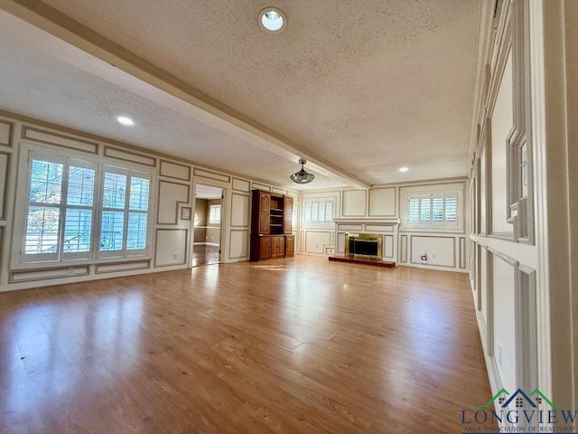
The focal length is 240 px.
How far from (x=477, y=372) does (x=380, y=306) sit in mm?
1485

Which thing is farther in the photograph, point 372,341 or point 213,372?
point 372,341

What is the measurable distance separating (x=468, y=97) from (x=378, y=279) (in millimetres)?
3534

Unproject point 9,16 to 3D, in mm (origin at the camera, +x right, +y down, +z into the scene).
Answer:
(-1828, -1309, 1552)

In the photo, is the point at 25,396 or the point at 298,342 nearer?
the point at 25,396

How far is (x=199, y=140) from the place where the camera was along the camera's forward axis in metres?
4.16

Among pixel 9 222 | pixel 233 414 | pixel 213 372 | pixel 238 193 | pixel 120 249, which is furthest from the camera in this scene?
pixel 238 193

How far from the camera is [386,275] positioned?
215 inches

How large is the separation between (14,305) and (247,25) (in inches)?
165

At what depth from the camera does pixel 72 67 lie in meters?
2.30

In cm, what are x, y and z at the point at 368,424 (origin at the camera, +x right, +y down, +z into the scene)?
(44, 115, 132)

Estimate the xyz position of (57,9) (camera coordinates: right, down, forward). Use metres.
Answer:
(-1.62, -1.45, 1.66)

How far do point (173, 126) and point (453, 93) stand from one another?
3650 millimetres

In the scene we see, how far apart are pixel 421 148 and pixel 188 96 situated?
381 cm

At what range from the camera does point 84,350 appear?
201 centimetres

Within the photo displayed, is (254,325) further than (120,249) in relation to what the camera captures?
No

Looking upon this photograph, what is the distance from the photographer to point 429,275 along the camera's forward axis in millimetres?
5609

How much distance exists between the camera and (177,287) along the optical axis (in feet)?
13.2

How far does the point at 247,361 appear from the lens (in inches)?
74.7

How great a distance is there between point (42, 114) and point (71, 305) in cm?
274

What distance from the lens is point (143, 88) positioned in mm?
2285

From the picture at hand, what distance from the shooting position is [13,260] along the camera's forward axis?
3471mm

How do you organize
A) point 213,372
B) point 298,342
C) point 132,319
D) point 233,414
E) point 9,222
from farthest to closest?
point 9,222, point 132,319, point 298,342, point 213,372, point 233,414
